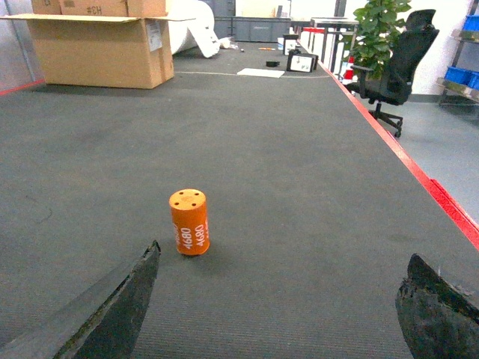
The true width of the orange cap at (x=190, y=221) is 1.7 inches.
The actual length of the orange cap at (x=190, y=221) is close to 3.4 inches.
